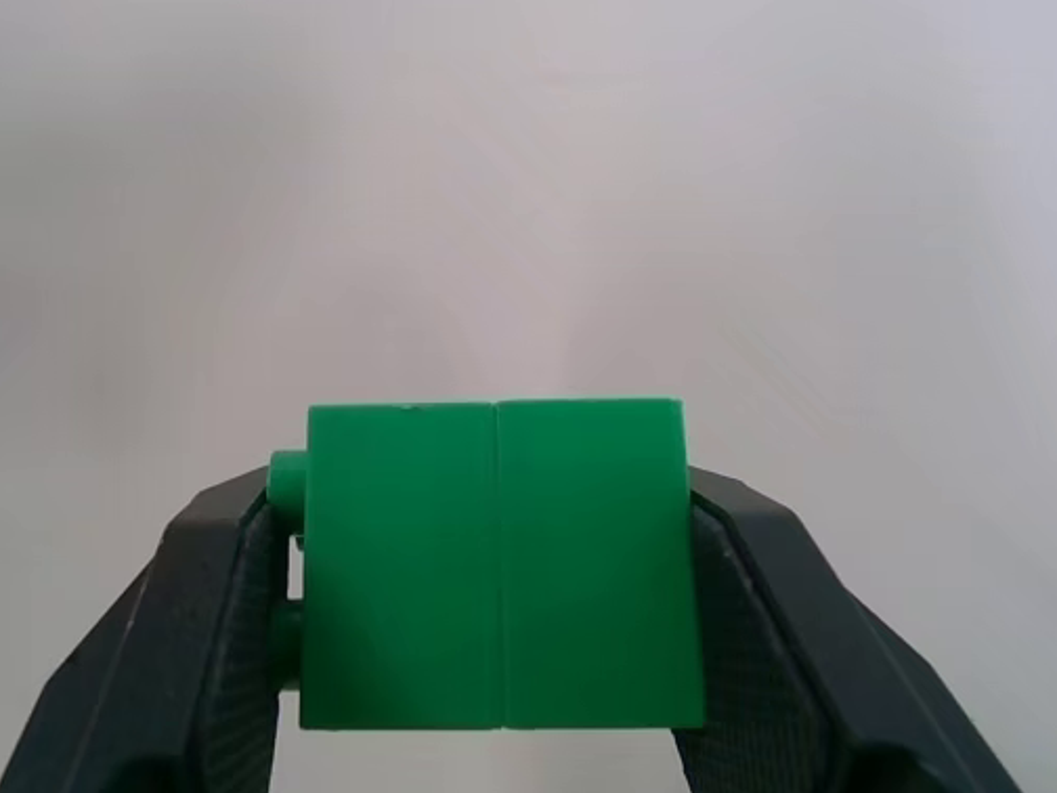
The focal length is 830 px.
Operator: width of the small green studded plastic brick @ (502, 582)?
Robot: 0.038 m
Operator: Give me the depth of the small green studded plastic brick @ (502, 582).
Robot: 0.081 m
